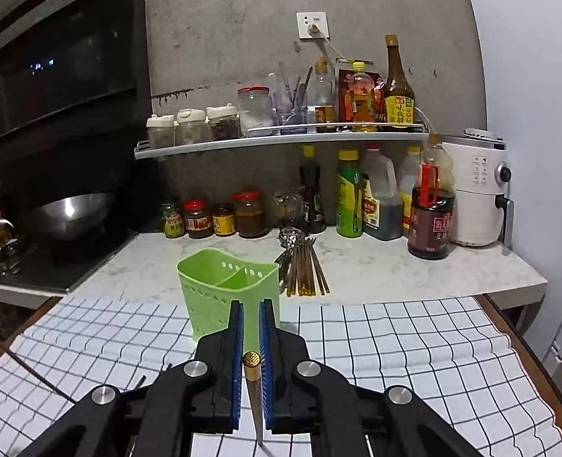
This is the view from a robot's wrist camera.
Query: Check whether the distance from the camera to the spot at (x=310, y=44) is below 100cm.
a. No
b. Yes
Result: b
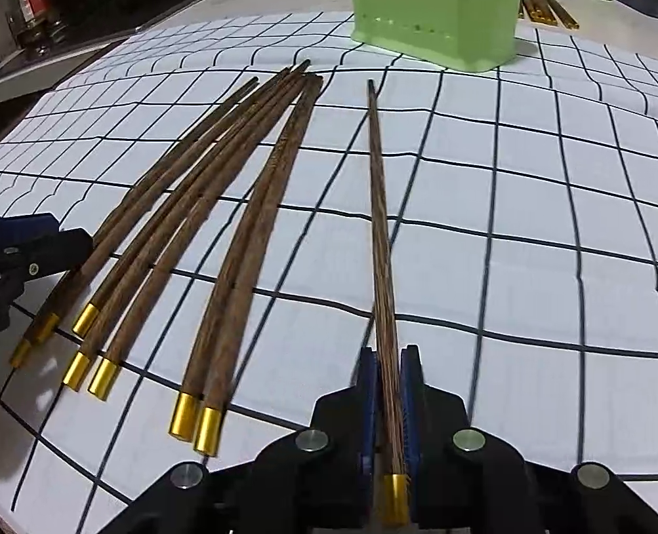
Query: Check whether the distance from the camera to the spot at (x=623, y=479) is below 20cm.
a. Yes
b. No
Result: a
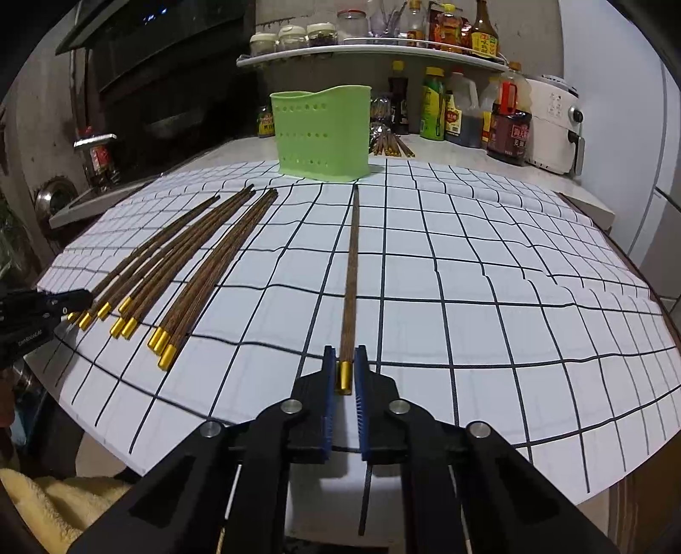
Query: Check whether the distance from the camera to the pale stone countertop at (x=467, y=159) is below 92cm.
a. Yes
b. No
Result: a
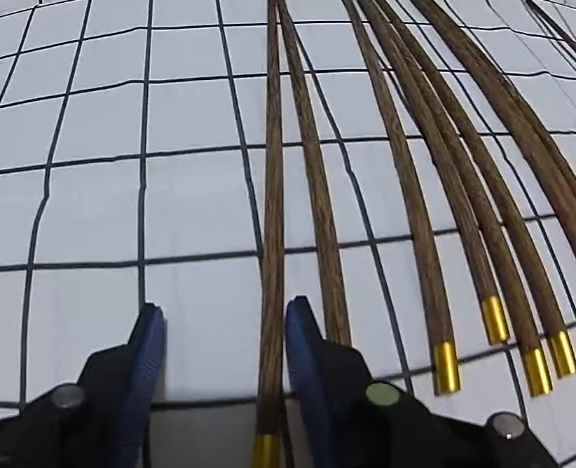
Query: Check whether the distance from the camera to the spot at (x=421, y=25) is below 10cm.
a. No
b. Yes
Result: a
